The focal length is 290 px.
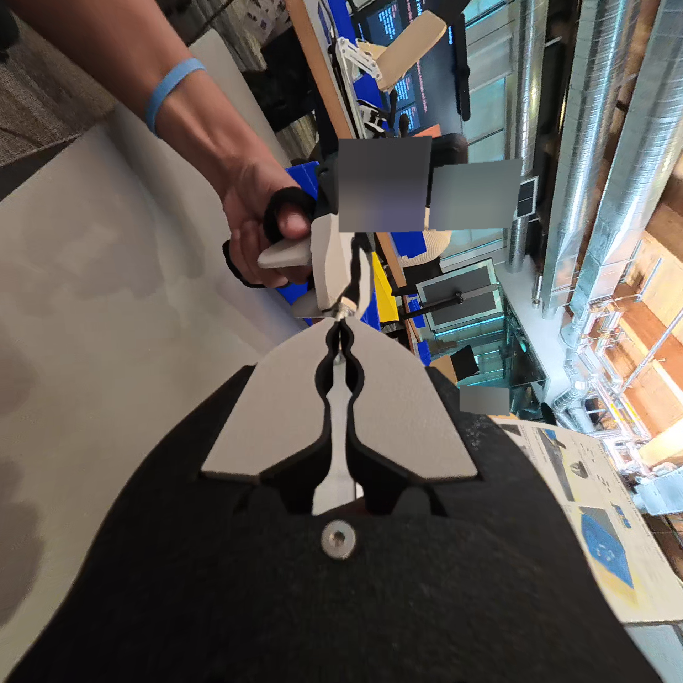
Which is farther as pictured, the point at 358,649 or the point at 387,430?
the point at 387,430

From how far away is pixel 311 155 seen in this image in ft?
5.081

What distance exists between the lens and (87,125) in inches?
40.55

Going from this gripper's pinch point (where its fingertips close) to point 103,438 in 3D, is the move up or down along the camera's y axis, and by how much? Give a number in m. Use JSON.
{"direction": "down", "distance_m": 0.072}

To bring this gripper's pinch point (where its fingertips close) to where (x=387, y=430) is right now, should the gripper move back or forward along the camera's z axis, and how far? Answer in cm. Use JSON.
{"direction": "back", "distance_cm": 7.0}

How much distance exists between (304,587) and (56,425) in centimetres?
19.9

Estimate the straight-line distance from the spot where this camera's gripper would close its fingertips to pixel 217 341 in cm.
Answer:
20.3

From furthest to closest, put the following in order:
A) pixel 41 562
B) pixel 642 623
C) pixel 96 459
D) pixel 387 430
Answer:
pixel 642 623 > pixel 96 459 > pixel 41 562 > pixel 387 430

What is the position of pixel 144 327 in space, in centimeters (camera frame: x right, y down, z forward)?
(-15.7, -1.1, 22.9)

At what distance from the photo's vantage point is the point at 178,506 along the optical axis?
0.058 meters

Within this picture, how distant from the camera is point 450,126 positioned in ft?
11.485

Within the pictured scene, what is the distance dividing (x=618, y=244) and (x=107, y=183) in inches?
169.20

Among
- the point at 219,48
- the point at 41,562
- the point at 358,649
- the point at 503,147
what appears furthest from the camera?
the point at 503,147

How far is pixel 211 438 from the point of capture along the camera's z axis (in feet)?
0.233

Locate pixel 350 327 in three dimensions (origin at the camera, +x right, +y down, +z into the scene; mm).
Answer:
(4, -6, 115)

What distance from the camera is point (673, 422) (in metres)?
3.680

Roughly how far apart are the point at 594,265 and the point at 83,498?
184.23 inches

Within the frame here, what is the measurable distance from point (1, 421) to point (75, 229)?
0.132 metres

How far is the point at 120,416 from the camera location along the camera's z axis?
196mm

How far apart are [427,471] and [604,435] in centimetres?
573.0

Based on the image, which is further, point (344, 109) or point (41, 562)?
point (344, 109)

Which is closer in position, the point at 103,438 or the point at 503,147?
the point at 103,438

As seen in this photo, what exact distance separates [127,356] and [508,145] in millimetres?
6165

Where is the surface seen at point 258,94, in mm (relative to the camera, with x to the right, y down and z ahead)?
(-413, -1221, 1418)

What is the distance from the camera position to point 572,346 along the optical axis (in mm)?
4531

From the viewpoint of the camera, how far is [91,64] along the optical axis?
221mm

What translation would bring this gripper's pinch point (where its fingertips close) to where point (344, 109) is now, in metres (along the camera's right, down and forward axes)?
(0.008, -0.524, 0.515)
